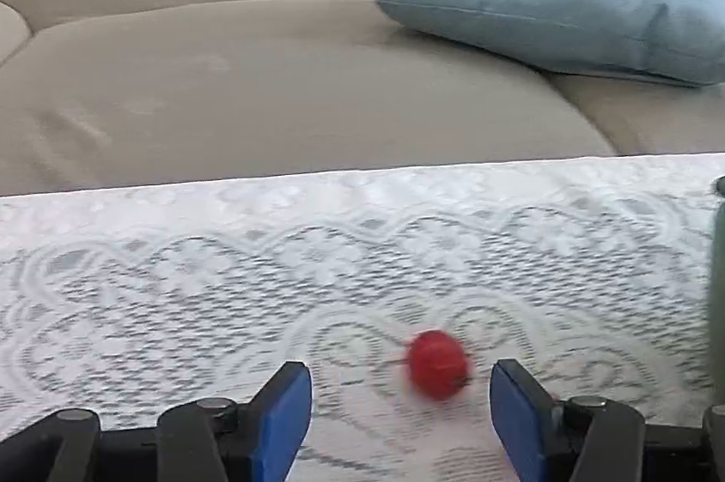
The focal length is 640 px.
> Judging by true size rather than image size, which is smaller: the light blue cushion located at (583, 12) or the small red fruit located at (435, 360)?
small red fruit
> Taking the light blue cushion located at (583, 12) as the reference point, is the small red fruit located at (435, 360) to the right or to the left in the picture?
left
> How does the light blue cushion located at (583, 12) compare with the small red fruit located at (435, 360) in distance from the camera? Answer farther or closer.
farther
> The light blue cushion located at (583, 12) won't move. To reach it, does the small red fruit located at (435, 360) go up or down in the image?
up
